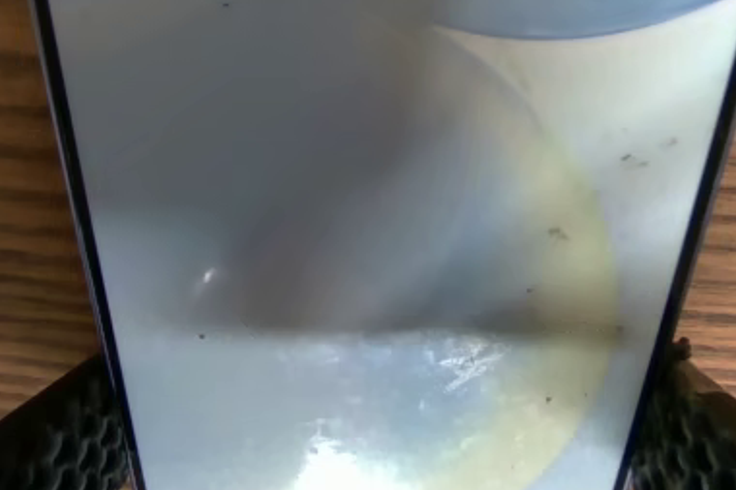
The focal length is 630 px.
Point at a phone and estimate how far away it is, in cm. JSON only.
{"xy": [401, 22], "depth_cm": 6.3}
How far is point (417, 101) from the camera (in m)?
0.07
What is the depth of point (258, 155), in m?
0.07
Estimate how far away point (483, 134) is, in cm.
6.8
